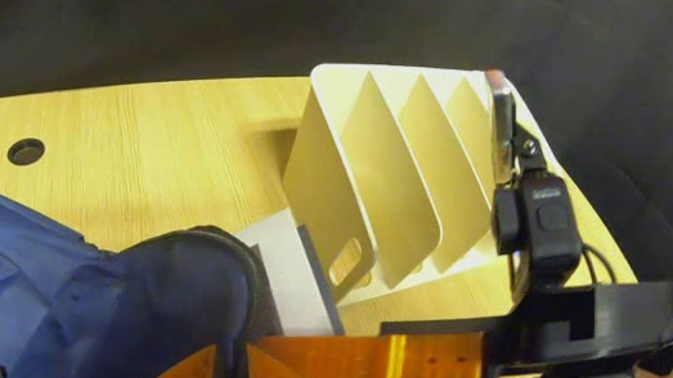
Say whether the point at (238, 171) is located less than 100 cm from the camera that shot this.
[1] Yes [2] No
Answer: 1
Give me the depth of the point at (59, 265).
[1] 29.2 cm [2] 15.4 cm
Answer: 1
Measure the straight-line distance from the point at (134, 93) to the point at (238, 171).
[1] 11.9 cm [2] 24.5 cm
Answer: 2
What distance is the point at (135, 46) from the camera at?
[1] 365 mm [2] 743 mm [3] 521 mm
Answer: 3
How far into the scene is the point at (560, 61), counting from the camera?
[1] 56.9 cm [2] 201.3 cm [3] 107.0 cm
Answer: 3
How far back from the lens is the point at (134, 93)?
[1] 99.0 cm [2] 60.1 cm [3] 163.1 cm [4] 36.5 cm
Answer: 2
